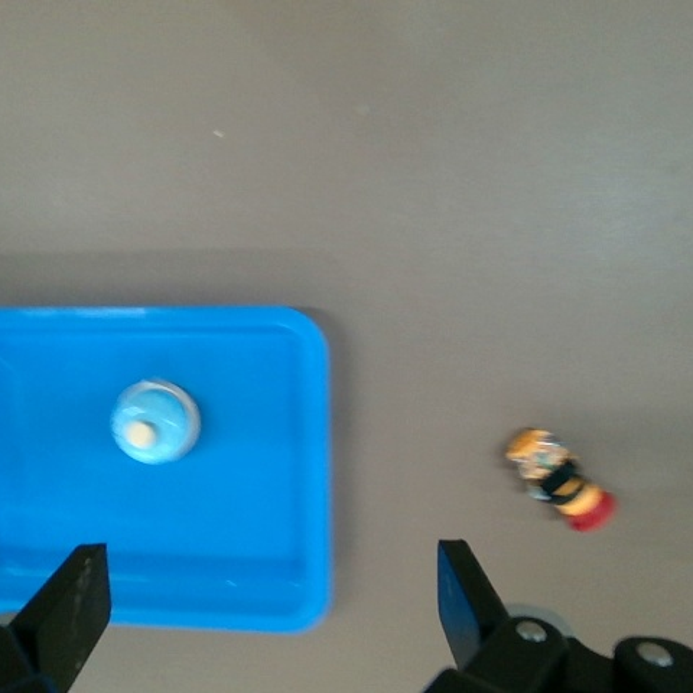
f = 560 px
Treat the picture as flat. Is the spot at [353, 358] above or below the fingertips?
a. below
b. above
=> b. above
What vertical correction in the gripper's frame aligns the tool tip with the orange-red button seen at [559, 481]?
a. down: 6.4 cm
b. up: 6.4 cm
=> a. down: 6.4 cm
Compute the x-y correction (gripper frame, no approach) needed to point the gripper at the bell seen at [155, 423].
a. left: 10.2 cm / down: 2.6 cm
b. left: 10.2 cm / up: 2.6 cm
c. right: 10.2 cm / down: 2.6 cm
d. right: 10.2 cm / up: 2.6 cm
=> a. left: 10.2 cm / down: 2.6 cm
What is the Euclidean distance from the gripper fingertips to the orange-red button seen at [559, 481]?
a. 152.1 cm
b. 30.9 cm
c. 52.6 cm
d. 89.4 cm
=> b. 30.9 cm
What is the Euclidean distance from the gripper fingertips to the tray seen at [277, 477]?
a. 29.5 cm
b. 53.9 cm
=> a. 29.5 cm
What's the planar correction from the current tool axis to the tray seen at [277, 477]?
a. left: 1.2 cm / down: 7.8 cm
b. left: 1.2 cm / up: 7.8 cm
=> a. left: 1.2 cm / down: 7.8 cm
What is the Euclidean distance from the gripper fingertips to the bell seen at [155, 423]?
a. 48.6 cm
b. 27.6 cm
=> b. 27.6 cm
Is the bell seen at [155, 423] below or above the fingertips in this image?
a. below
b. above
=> b. above
